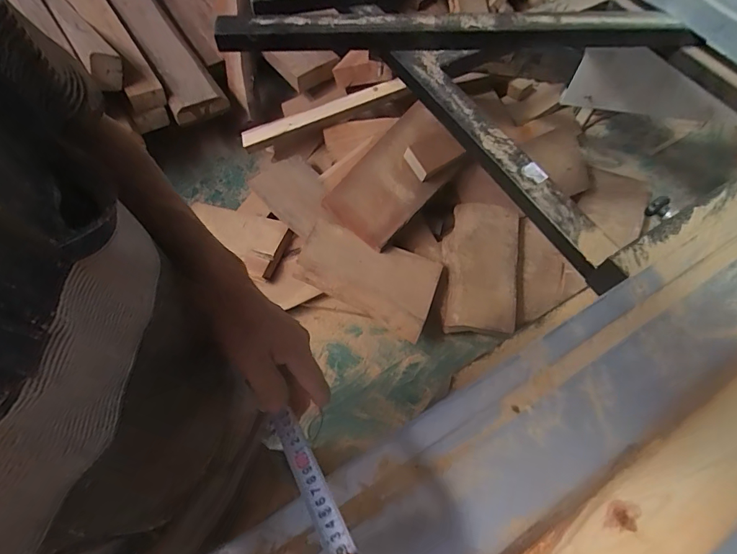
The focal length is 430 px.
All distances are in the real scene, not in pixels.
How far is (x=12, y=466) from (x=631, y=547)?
0.491m

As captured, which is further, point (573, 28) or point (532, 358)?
point (573, 28)

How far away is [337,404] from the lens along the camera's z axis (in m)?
1.333

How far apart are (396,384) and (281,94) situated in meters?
1.271

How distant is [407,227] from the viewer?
4.665ft

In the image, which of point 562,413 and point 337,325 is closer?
point 562,413

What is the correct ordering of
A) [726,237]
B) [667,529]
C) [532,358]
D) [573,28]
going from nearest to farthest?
1. [667,529]
2. [532,358]
3. [726,237]
4. [573,28]

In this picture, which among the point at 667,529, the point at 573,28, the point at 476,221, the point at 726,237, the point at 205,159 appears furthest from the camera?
the point at 205,159

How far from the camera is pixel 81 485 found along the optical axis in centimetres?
28.3

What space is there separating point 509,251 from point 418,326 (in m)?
0.384

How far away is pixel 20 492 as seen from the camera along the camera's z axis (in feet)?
0.791

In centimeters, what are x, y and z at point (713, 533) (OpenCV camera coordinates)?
(32.6, 24.2, 41.0)

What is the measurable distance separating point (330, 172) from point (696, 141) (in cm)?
141.1

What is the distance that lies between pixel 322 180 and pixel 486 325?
2.385 ft

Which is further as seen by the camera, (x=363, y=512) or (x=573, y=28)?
(x=573, y=28)

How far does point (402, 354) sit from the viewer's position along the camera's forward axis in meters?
1.419

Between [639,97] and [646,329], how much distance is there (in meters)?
1.087

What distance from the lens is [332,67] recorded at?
1.622 metres

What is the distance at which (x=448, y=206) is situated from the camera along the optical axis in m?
1.437

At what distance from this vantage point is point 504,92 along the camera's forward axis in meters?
1.670

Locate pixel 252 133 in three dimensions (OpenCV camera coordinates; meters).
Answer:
(-0.434, -0.533, 1.620)

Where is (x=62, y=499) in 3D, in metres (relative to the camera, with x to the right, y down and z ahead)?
(-0.189, 0.138, 0.269)

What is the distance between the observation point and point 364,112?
1.576m
